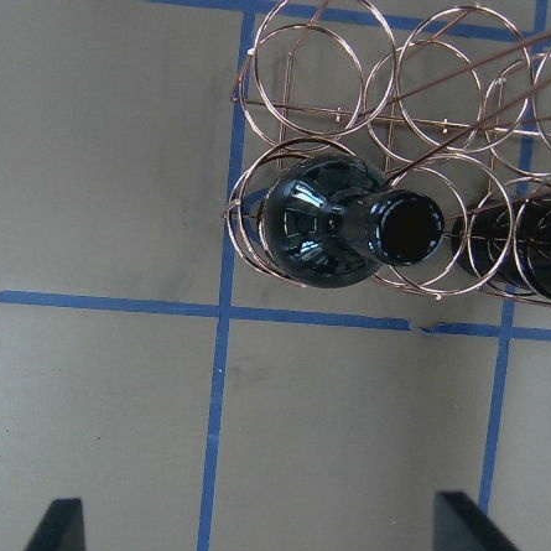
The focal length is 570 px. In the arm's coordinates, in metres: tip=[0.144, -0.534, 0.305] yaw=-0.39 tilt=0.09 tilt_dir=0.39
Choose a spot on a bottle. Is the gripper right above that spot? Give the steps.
Bottle: pixel (334, 223)
Where the gripper would land: (203, 359)
Error right in the picture ≈ 0.054 m
Error up in the picture ≈ 0.090 m
Picture right, in the arm's axes = (cos(yaw), sin(yaw)) = (cos(-0.39), sin(-0.39)) = (0.925, -0.380)
Picture up, in the arm's axes = (-sin(yaw), cos(yaw)) = (0.380, 0.925)
Move = error right × picture right + error up × picture up = 0.054 × (0.925, -0.380) + 0.090 × (0.380, 0.925) = (0.084, 0.063) m
Target = tip + move = (0.144, -0.534) + (0.084, 0.063) = (0.228, -0.471) m
Length of the move = √(0.084² + 0.063²) = 0.105 m
Lined up (within 0.02 m)? 0.105 ≥ 0.02, so no
